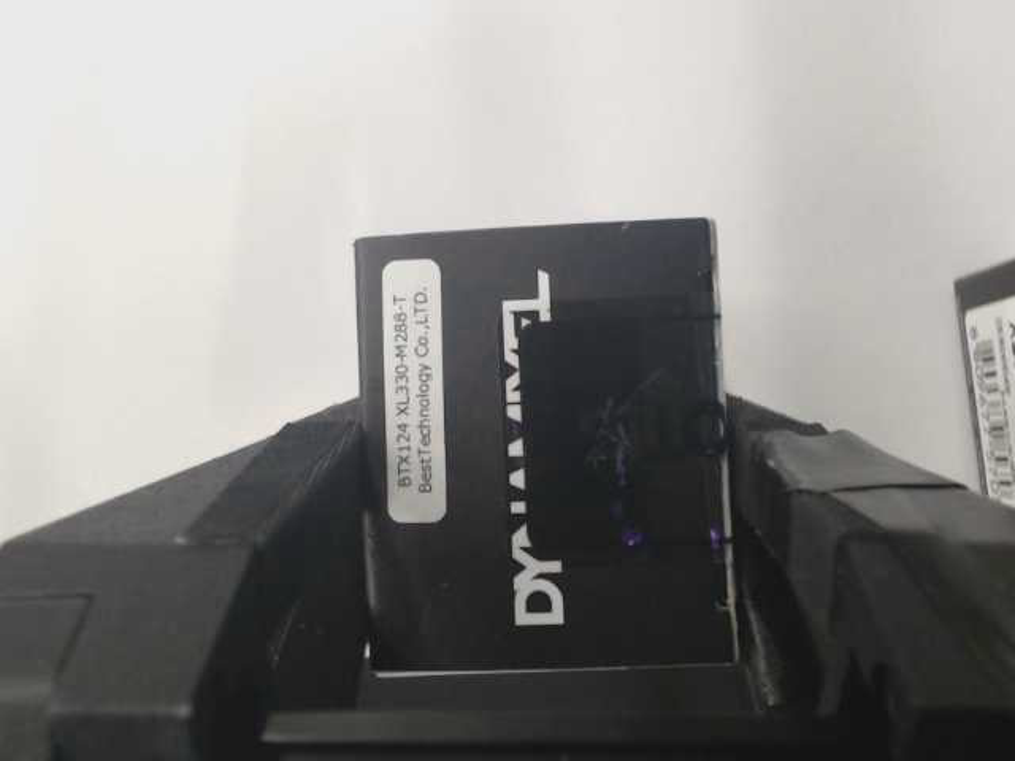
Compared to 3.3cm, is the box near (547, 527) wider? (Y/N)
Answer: Y
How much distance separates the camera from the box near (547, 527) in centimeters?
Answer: That's 12.7cm.
